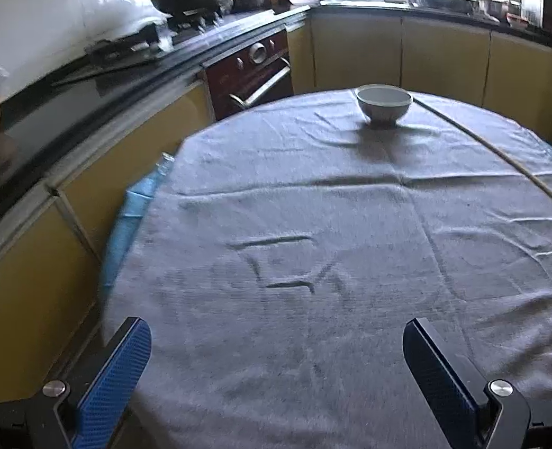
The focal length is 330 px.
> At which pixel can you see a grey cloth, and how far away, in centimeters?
(x=328, y=290), 33.9 cm
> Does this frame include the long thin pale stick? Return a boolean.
true
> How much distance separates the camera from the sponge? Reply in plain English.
The camera can't see the sponge from here.
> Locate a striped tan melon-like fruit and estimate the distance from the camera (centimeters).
I can't tell, because I don't see any striped tan melon-like fruit.
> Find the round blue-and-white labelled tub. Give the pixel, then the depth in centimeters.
I can't answer that: there isn't a round blue-and-white labelled tub in the photo.
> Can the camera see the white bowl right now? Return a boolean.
true
